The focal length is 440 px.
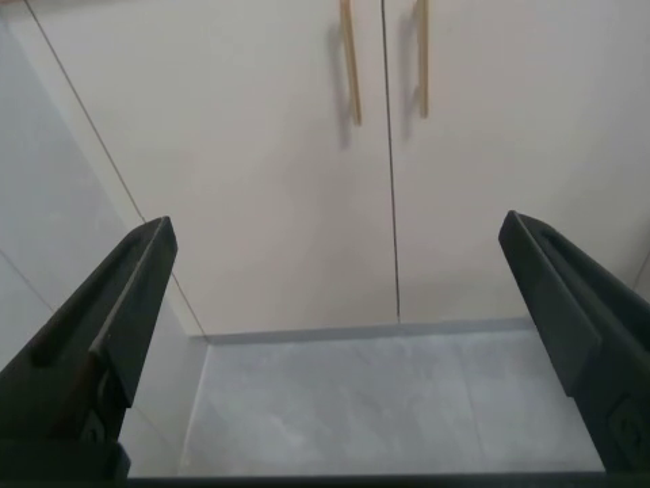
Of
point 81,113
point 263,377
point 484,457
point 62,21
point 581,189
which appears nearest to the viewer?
point 62,21

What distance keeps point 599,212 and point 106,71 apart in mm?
727

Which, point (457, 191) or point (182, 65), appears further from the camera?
point (457, 191)

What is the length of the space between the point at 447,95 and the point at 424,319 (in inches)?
17.92

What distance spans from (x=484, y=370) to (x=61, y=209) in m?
0.802

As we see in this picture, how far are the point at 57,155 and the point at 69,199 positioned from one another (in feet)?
0.199

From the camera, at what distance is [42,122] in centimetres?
53.7

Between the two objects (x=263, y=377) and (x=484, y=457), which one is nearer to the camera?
(x=484, y=457)

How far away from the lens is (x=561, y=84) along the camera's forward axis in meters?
0.544

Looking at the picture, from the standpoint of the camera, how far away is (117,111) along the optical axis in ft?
1.859

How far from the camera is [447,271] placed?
76.9cm

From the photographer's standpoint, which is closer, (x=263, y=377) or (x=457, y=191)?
(x=457, y=191)

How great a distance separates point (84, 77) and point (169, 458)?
2.190ft

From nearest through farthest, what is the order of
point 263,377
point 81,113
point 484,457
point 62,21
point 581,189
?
point 62,21 → point 81,113 → point 581,189 → point 484,457 → point 263,377

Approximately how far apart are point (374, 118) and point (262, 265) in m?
0.325

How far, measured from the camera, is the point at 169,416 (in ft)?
2.626

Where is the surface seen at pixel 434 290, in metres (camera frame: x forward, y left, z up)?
(0.805, -0.198, -0.086)

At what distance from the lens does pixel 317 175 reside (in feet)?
2.086

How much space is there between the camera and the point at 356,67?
528 millimetres

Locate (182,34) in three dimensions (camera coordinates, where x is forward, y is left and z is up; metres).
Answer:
(0.501, 0.168, 0.245)

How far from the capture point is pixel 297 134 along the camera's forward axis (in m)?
0.591

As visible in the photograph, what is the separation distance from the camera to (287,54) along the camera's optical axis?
0.518 m

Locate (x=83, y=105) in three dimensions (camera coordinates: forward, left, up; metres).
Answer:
(0.559, 0.321, 0.184)
